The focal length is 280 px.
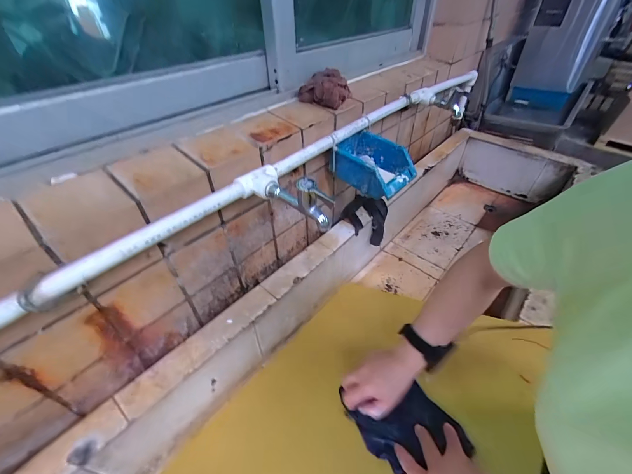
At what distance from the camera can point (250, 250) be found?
0.577 meters

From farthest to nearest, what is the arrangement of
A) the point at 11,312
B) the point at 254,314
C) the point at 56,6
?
1. the point at 254,314
2. the point at 56,6
3. the point at 11,312

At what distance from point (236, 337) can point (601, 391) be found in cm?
48.8

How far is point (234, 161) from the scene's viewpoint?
1.537 ft

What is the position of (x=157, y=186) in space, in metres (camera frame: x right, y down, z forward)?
(-0.222, -0.071, 0.397)

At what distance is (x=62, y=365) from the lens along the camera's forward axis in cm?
38.8

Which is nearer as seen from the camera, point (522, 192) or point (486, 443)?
point (486, 443)

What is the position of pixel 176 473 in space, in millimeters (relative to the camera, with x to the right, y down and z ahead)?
(-248, 419, 503)

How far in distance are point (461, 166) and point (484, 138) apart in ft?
0.479

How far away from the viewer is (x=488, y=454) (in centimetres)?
38.1

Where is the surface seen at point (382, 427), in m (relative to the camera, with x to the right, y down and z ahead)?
(0.106, 0.305, 0.452)

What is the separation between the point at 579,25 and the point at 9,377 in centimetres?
229.6

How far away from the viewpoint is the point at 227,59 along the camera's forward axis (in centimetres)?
52.4

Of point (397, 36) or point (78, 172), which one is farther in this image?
point (397, 36)

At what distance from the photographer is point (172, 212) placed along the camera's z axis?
409mm

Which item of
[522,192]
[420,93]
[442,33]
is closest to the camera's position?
[420,93]

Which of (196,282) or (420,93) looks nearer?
(196,282)

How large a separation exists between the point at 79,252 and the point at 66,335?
0.404 feet

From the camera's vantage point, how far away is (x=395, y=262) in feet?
3.007

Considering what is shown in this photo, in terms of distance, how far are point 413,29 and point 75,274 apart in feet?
3.537

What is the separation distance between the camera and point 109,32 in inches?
16.98

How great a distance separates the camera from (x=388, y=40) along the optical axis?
81.7 cm

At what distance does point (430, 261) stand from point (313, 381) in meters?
0.556
